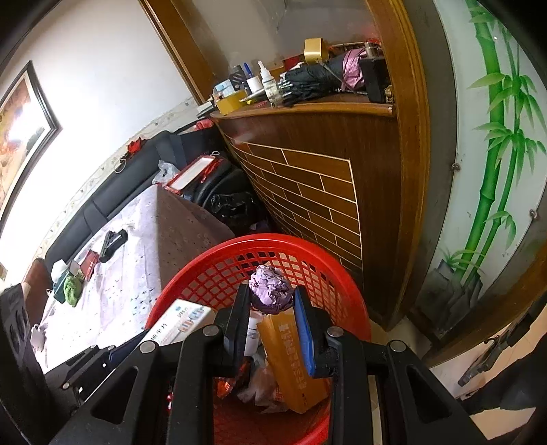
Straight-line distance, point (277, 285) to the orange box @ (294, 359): 3.8 inches.
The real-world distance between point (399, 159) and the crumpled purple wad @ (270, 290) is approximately 11.0 inches.
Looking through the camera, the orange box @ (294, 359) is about 6.4 inches away.
